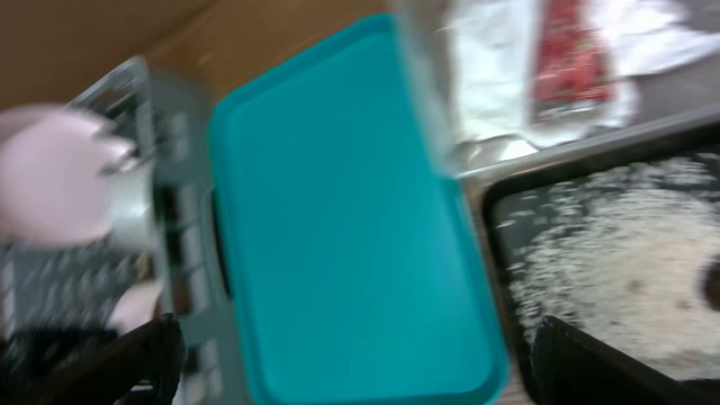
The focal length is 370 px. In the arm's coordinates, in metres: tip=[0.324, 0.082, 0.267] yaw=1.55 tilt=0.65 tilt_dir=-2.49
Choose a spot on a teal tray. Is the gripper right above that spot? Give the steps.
Teal tray: pixel (368, 322)
Going straight down, the gripper lands at: (483, 257)
Offset right in the picture ≈ -0.118 m
Offset up in the picture ≈ -0.073 m
Picture right, in the arm's axes = (cos(yaw), sin(yaw)) = (cos(1.55), sin(1.55)) = (0.021, 1.000)
Picture up, in the arm's axes = (-sin(yaw), cos(yaw)) = (-1.000, 0.021)
Move = offset right × picture right + offset up × picture up = -0.118 × (0.021, 1.000) + (-0.073) × (-1.000, 0.021) = (0.071, -0.120) m
Goal = tip + move = (0.324, 0.082) + (0.071, -0.120) = (0.395, -0.038) m
Length of the move = √(0.071² + (-0.120)²) = 0.139 m
Lined up (within 0.02 m)? 0.139 ≥ 0.02, so no
